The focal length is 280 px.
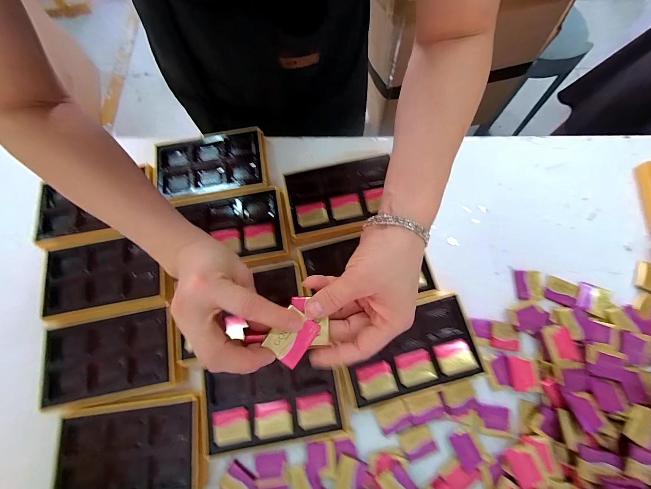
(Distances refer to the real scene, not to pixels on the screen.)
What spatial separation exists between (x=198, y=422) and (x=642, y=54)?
52.87 inches

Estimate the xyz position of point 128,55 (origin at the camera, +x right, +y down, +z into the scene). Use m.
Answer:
(-1.131, -1.081, 1.580)

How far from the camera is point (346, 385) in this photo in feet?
1.072

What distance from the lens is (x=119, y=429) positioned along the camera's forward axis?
0.324 metres

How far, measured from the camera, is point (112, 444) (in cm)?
32.1

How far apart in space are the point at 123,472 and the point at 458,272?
1.592 feet

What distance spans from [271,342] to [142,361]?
0.774 ft

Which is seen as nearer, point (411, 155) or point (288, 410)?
point (411, 155)

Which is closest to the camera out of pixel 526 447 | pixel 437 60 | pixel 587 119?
pixel 437 60

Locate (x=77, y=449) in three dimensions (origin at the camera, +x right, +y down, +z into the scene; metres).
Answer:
(-0.286, 0.236, 0.318)

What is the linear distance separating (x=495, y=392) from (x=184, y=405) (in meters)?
0.379

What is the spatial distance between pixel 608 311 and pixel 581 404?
0.128 metres

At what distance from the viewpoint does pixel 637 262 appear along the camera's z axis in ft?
1.256

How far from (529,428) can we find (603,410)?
0.261 ft

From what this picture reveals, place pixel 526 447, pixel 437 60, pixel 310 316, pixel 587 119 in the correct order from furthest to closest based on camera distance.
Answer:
1. pixel 587 119
2. pixel 526 447
3. pixel 437 60
4. pixel 310 316

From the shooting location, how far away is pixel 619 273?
1.231ft

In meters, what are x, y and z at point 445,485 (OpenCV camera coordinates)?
(0.139, 0.279, 0.319)

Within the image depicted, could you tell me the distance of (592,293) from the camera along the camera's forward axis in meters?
0.368

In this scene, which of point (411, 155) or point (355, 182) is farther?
point (355, 182)

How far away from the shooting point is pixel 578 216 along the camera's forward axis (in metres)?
0.406

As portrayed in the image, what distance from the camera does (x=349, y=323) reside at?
241 millimetres

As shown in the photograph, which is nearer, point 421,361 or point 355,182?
point 421,361

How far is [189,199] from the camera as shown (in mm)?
375
